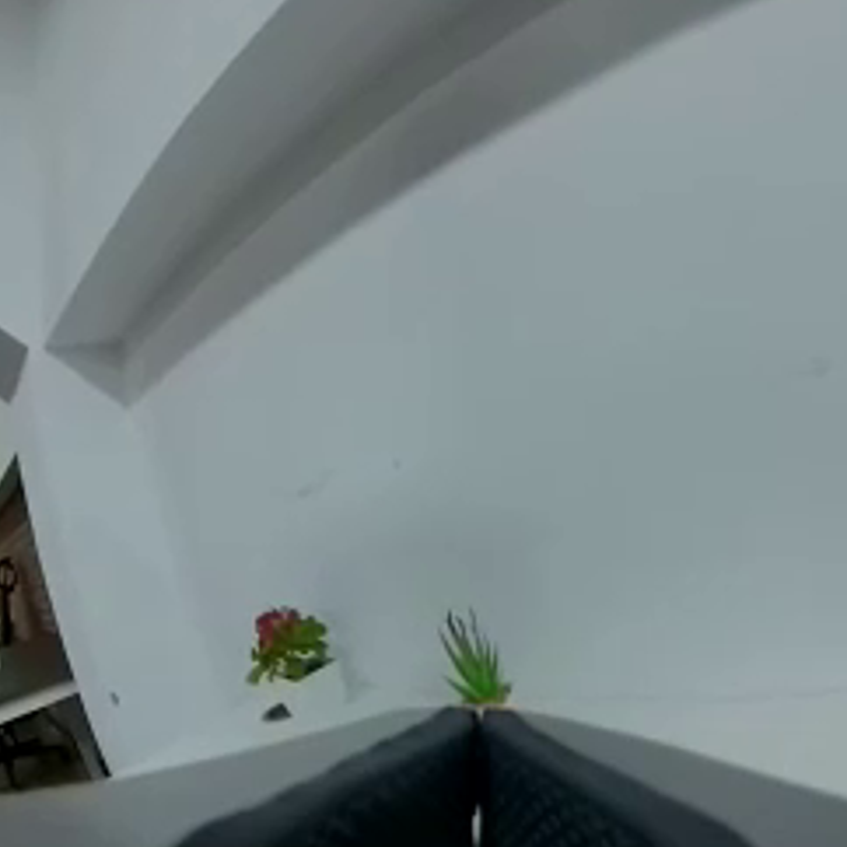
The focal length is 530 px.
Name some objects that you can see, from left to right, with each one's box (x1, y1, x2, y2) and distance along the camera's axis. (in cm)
- green potted plant: [245, 609, 346, 721], 60.3 cm
- red flower plant: [248, 609, 332, 686], 60.5 cm
- green potted plant: [441, 612, 511, 710], 46.9 cm

